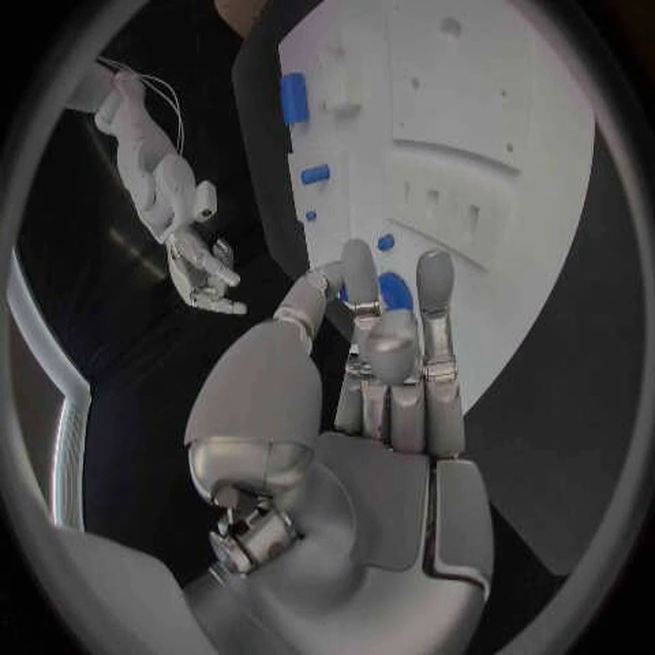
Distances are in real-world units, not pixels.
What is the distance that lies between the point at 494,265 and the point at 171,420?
1064 mm

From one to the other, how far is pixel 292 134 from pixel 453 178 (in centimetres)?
26.5

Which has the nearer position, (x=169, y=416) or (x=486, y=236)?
(x=486, y=236)

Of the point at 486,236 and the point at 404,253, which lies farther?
the point at 404,253

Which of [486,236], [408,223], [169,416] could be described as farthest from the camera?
[169,416]

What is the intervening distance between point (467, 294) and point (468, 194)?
0.072 m

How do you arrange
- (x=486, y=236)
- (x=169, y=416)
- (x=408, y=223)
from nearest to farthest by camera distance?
(x=486, y=236) < (x=408, y=223) < (x=169, y=416)

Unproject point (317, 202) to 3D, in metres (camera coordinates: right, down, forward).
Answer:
(-0.021, -0.159, 0.268)

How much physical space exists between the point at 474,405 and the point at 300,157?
1.253 ft

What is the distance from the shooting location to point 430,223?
142mm

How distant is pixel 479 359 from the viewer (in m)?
0.158

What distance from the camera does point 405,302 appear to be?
0.201m

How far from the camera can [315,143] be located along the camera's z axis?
214 millimetres

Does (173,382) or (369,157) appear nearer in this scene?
(369,157)

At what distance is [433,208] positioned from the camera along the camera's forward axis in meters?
0.133

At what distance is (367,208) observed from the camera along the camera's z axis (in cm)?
19.9

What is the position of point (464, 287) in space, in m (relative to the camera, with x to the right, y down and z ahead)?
(0.124, -0.031, 0.144)

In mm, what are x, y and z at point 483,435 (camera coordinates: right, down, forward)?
(204, 115, 182)

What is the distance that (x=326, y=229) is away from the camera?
0.907ft

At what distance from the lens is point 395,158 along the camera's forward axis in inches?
5.54

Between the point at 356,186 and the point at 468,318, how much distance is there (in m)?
0.171

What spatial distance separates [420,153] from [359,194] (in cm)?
8.8

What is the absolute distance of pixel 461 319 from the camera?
160mm
